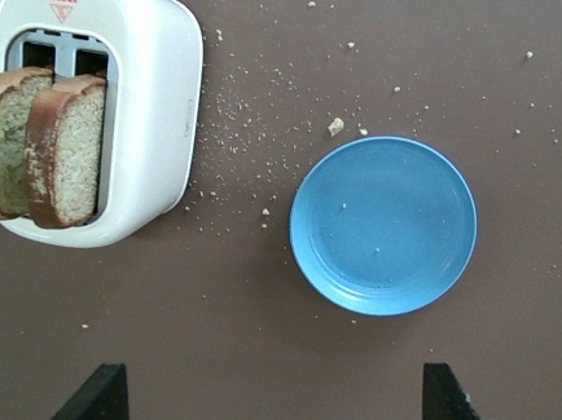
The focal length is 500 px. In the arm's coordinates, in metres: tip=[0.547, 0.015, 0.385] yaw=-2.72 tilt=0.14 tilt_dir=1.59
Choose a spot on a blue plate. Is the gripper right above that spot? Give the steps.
Blue plate: at (383, 217)
Where the gripper would land: (318, 169)
Offset right in the image: about 0.070 m
Offset up in the image: about -0.058 m
Image right, in the arm's axes = (cos(yaw), sin(yaw)) = (cos(-2.72), sin(-2.72)) = (-0.912, -0.409)
Image up, in the arm's axes = (-sin(yaw), cos(yaw)) = (0.409, -0.912)
Move = offset right * image right + offset up * image up = 0.070 * (-0.912, -0.409) + (-0.058) * (0.409, -0.912) = (-0.088, 0.024) m
Goal = tip + move = (0.547, 0.015) + (-0.088, 0.024) = (0.459, 0.039) m
Length of the move = sqrt((-0.088)^2 + 0.024^2) = 0.091 m
Lined up (within 0.02 m)? 0.091 >= 0.02, so no
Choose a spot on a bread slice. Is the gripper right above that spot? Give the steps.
Bread slice: at (64, 137)
Where the gripper would land: (318, 169)
Offset right in the image: about -0.162 m
Offset up in the image: about 0.059 m
Image right, in the arm's axes = (cos(yaw), sin(yaw)) = (cos(-2.72), sin(-2.72)) = (-0.912, -0.409)
Image up, in the arm's axes = (-sin(yaw), cos(yaw)) = (0.409, -0.912)
Move = offset right * image right + offset up * image up = -0.162 * (-0.912, -0.409) + 0.059 * (0.409, -0.912) = (0.172, 0.012) m
Goal = tip + move = (0.547, 0.015) + (0.172, 0.012) = (0.719, 0.027) m
Length of the move = sqrt(0.172^2 + 0.012^2) = 0.172 m
Lined up (within 0.02 m)? 0.172 >= 0.02, so no
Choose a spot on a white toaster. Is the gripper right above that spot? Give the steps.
White toaster: at (78, 18)
Where the gripper would land: (318, 169)
Offset right in the image: about -0.171 m
Offset up in the image: about 0.141 m
Image right, in the arm's axes = (cos(yaw), sin(yaw)) = (cos(-2.72), sin(-2.72)) = (-0.912, -0.409)
Image up, in the arm's axes = (-sin(yaw), cos(yaw)) = (0.409, -0.912)
Move = offset right * image right + offset up * image up = -0.171 * (-0.912, -0.409) + 0.141 * (0.409, -0.912) = (0.214, -0.059) m
Goal = tip + move = (0.547, 0.015) + (0.214, -0.059) = (0.761, -0.044) m
Length of the move = sqrt(0.214^2 + (-0.059)^2) = 0.222 m
Lined up (within 0.02 m)? 0.222 >= 0.02, so no
